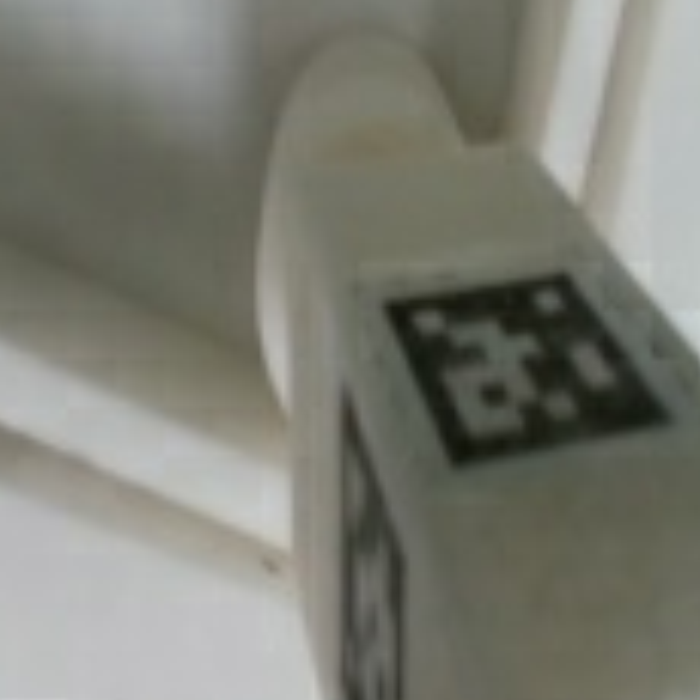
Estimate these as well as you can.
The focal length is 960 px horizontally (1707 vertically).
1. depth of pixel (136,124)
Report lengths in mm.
151 millimetres
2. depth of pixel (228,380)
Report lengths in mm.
149 millimetres
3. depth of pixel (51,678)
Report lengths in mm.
140 millimetres
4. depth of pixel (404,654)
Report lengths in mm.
76 millimetres
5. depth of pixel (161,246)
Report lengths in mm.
155 millimetres
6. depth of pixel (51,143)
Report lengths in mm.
151 millimetres
